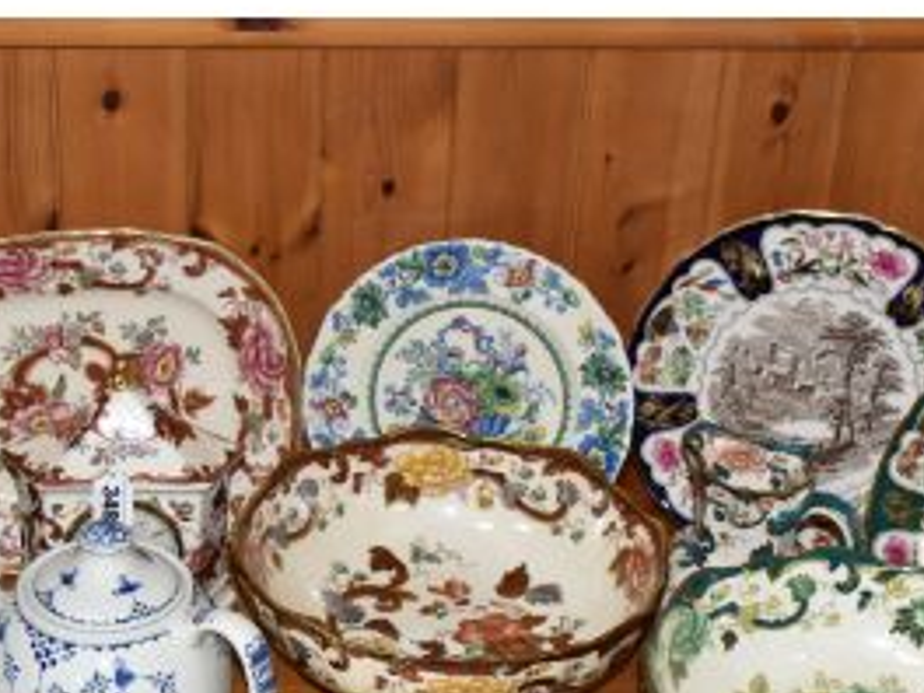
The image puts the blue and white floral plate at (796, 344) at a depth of 7 feet.
